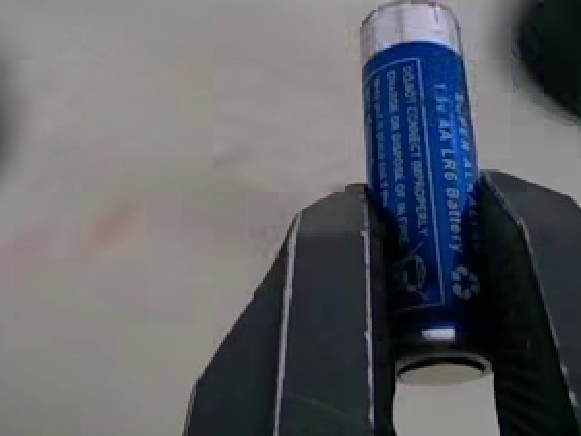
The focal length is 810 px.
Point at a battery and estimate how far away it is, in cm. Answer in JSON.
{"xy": [416, 91], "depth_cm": 9.9}
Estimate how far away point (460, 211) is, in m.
0.09
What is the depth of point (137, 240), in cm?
19.1
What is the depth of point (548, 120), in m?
0.21
